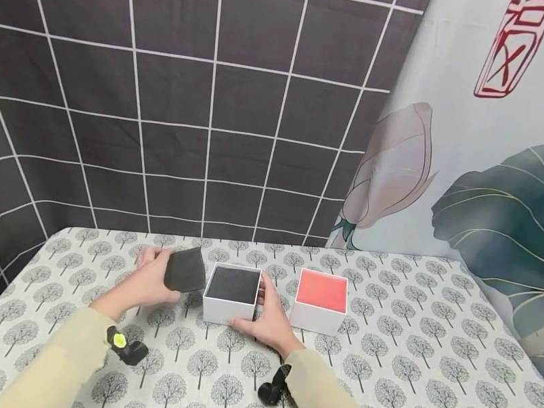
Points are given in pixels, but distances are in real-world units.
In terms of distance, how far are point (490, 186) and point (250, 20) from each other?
2.019 feet

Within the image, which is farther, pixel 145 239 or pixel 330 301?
pixel 145 239

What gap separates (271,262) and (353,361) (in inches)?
10.94

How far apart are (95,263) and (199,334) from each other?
0.933 feet

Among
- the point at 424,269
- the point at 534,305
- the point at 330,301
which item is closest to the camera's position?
the point at 330,301

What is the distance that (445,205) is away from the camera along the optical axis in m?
0.733

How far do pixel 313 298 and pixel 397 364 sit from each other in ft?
0.647

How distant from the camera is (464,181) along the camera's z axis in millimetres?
709

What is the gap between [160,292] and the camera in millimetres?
470

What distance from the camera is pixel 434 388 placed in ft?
1.740

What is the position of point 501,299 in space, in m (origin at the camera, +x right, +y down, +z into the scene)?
(0.497, 0.230, 0.696)

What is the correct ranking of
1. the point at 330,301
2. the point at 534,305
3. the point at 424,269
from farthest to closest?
the point at 424,269 > the point at 534,305 > the point at 330,301

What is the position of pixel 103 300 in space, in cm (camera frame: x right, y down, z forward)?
(-23.0, 14.6, 42.1)

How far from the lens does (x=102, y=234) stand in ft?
2.359

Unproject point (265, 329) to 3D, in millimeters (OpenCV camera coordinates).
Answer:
(-11, 235, 529)

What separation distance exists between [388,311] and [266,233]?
322mm

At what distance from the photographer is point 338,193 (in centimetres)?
68.4

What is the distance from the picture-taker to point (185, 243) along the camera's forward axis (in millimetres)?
735

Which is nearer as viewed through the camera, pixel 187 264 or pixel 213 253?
pixel 187 264

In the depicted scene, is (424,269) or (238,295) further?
(424,269)

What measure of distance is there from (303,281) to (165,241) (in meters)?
0.347

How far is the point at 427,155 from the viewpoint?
0.643 metres

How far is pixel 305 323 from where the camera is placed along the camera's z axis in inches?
22.84
